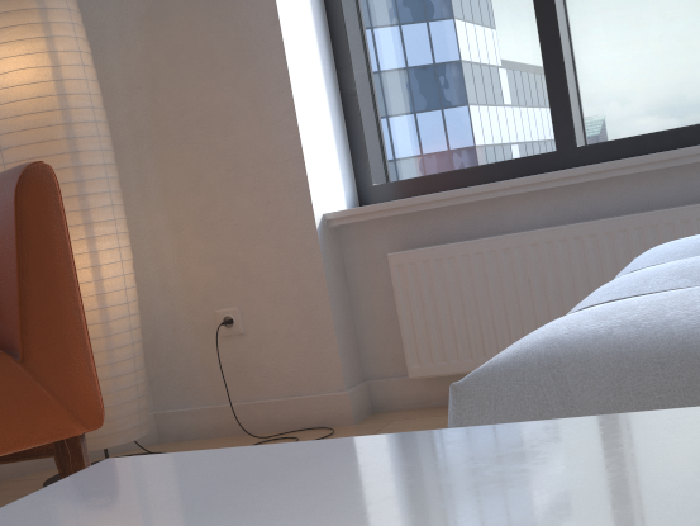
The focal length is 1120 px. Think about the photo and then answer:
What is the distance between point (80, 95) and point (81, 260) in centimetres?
42

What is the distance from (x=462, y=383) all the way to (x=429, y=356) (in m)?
2.00

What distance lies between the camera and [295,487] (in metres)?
0.61

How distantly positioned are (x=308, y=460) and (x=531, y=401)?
1.47 feet

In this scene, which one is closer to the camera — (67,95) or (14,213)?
(14,213)

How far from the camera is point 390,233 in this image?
3.23 meters

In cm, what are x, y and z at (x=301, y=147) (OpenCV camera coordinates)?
(-13, -32, 314)

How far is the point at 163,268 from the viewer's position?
335cm

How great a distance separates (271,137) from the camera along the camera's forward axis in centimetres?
317

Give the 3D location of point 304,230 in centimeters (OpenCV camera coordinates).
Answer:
(-13, -9, 316)

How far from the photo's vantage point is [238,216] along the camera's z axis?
10.6ft

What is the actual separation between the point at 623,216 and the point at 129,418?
1.38 m

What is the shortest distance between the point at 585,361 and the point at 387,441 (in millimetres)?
437

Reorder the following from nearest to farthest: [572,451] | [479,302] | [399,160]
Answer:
1. [572,451]
2. [479,302]
3. [399,160]

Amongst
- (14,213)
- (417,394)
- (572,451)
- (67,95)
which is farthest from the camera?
(417,394)

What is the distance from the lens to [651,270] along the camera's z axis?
1.59 metres

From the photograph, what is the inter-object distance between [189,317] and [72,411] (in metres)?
1.19

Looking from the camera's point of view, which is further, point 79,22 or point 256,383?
point 256,383

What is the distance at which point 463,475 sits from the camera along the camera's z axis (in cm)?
57

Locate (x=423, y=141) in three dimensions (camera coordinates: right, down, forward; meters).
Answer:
(0.23, -0.37, 3.49)

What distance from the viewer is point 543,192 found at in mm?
3046

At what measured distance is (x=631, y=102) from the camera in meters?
3.24
